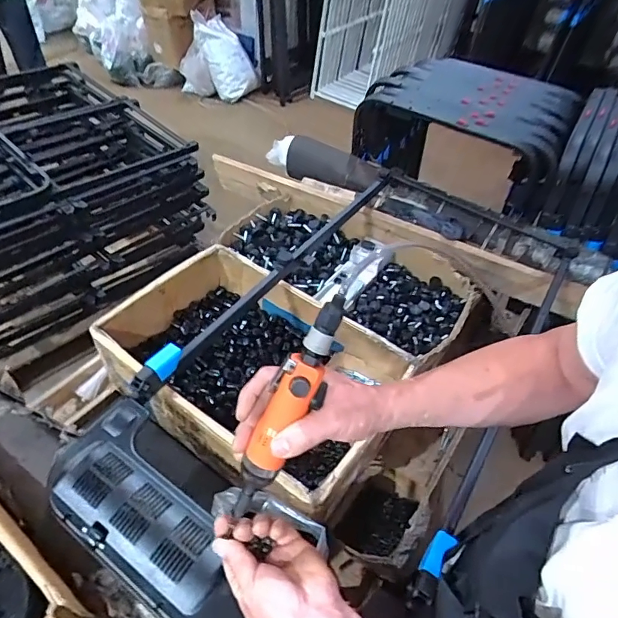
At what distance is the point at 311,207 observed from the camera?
124.2 centimetres

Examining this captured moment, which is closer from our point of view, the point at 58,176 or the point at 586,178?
the point at 586,178

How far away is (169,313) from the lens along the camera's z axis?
97.9 centimetres

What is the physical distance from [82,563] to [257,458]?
31.6cm

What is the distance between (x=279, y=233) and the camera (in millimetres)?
1215

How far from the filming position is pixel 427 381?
0.486 m

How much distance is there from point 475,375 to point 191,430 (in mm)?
483

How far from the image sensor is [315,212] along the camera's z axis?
1.246 m

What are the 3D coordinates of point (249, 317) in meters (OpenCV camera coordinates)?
(-0.135, 0.020, 1.037)

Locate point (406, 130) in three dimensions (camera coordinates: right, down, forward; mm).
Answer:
(313, -569, 1461)

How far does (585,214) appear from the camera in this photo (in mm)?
1073

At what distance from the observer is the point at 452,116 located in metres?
1.094

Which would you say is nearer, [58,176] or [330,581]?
[330,581]

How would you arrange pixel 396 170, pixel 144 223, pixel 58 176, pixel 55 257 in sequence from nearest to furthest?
1. pixel 396 170
2. pixel 55 257
3. pixel 144 223
4. pixel 58 176

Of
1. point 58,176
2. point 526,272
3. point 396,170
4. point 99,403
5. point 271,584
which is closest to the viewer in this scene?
point 271,584

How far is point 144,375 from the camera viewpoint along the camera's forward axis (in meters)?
0.695

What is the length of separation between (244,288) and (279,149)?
1.898ft

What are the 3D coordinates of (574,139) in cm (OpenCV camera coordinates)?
(56.5, -36.0, 97.4)

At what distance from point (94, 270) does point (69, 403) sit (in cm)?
95.6

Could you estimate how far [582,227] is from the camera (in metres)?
1.094

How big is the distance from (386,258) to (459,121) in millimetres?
368

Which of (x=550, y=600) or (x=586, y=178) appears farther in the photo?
(x=586, y=178)

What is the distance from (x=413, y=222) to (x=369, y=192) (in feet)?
0.444
